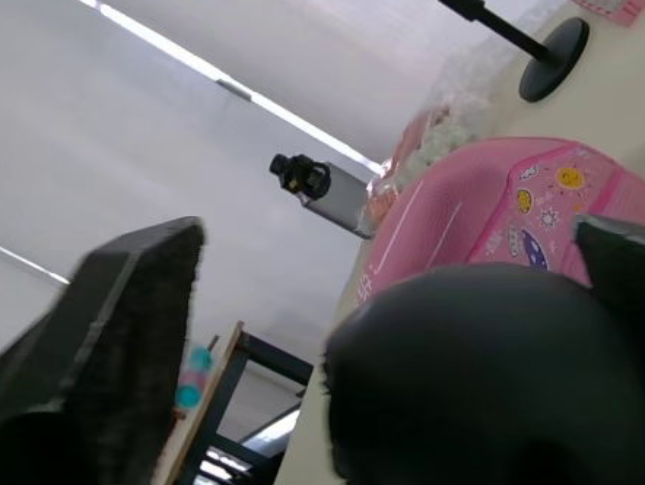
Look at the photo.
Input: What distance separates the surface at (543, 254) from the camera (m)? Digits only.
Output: 0.228
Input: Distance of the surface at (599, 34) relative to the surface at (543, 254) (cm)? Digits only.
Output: 39.6
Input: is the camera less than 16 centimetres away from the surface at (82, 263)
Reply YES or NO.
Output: YES.
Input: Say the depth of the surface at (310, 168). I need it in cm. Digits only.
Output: 88.6
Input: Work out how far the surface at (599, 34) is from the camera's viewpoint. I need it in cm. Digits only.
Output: 52.2
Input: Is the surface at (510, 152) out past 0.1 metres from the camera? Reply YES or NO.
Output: YES.
